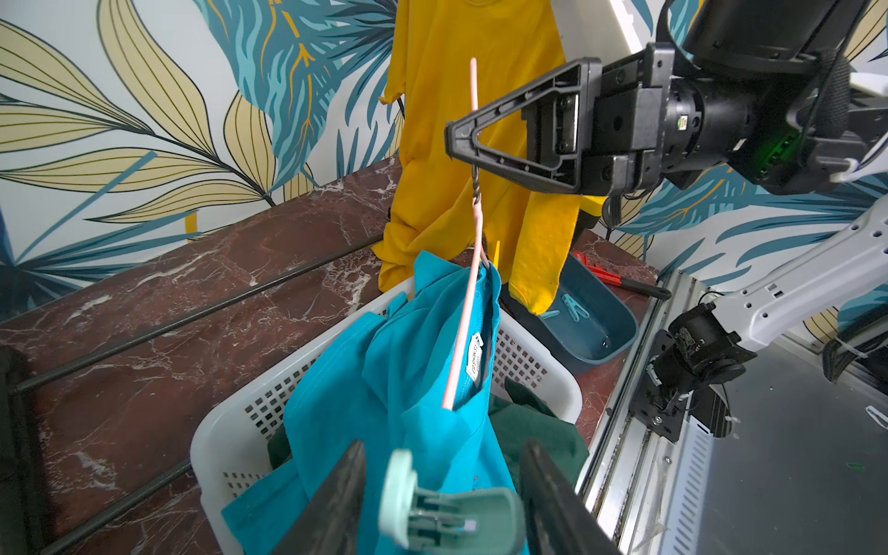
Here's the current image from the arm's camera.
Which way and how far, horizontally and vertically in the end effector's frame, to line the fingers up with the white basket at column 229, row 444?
Move the gripper 21.0 cm left and 18.8 cm down.
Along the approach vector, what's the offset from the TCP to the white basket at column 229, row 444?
14.1 cm along the approach axis.
